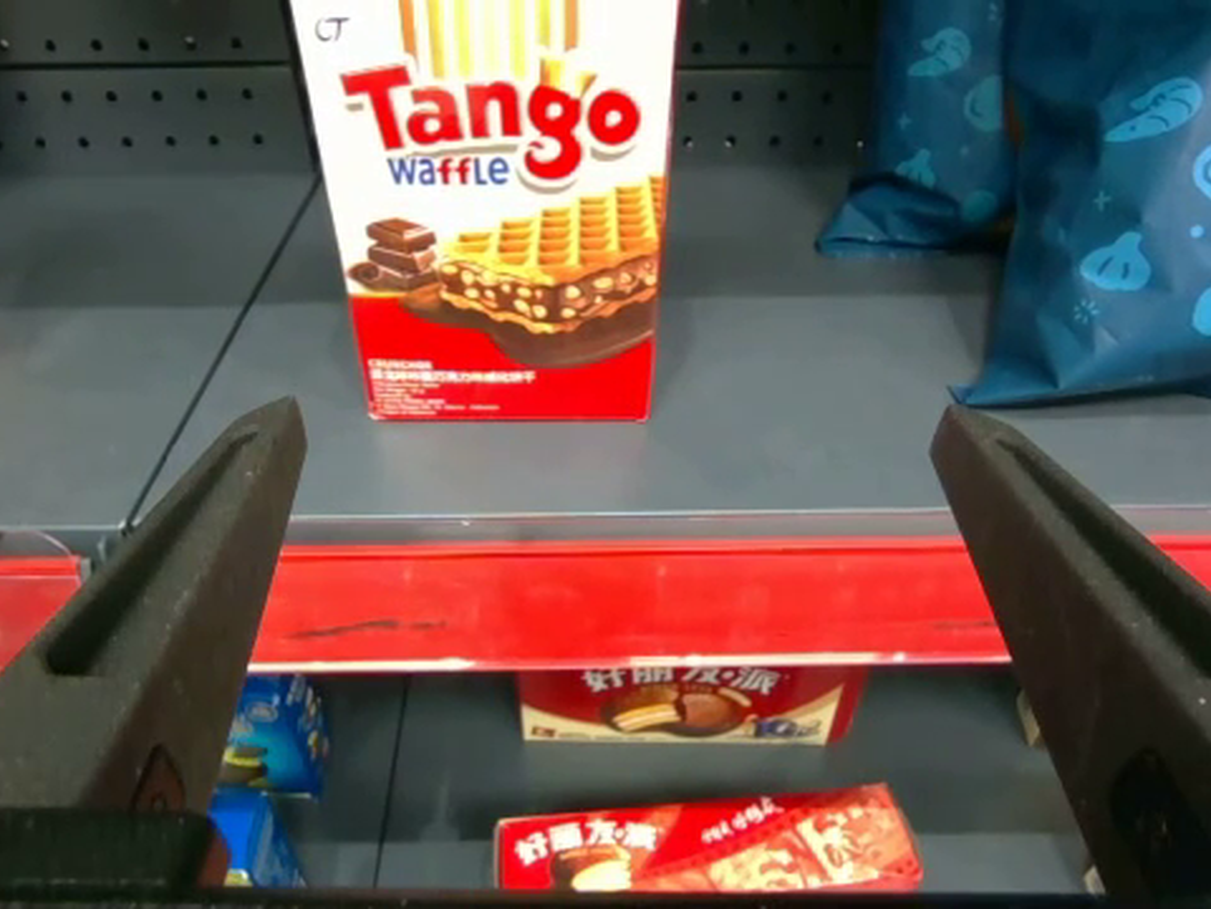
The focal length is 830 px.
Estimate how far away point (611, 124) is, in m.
0.248
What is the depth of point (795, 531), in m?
0.265
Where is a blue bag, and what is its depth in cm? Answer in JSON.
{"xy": [1194, 236], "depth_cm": 26.3}
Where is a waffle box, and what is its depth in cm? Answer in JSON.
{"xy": [488, 99], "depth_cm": 23.8}
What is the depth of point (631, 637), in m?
0.267
